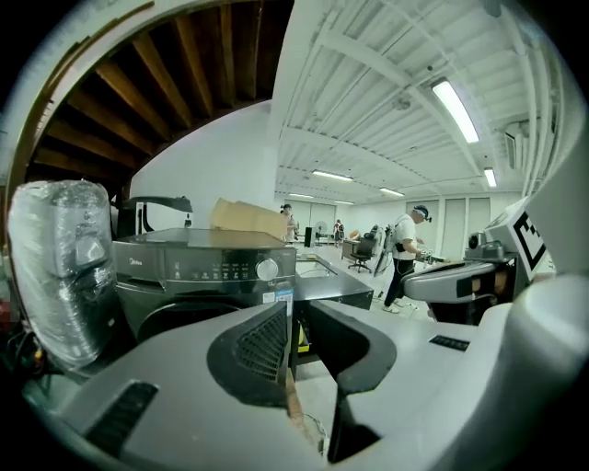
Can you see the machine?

yes

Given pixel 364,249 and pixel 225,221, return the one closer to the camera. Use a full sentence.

Of pixel 364,249 and pixel 225,221, the shallower in depth is pixel 225,221.

